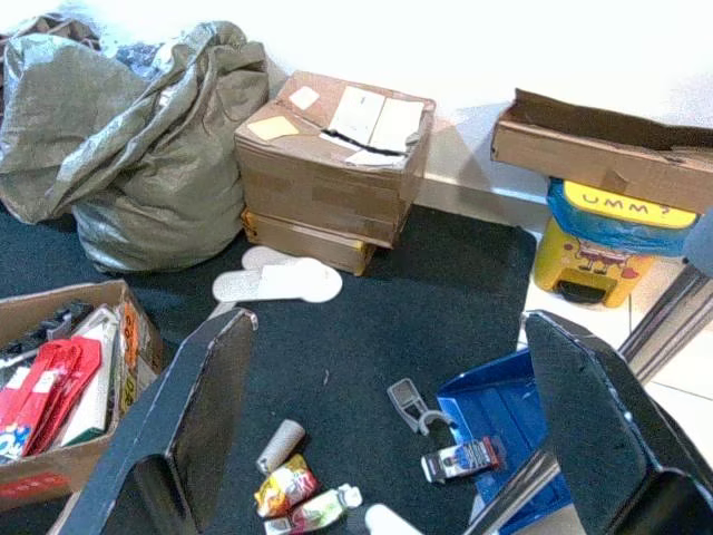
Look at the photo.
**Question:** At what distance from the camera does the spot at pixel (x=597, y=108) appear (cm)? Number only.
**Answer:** 85.2

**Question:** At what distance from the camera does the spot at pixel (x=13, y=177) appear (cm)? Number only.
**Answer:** 80.0

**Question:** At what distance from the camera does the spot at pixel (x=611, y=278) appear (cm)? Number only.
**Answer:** 94.8

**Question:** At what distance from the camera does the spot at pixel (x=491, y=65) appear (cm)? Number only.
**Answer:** 92.5

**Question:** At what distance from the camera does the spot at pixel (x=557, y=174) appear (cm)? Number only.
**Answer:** 87.6

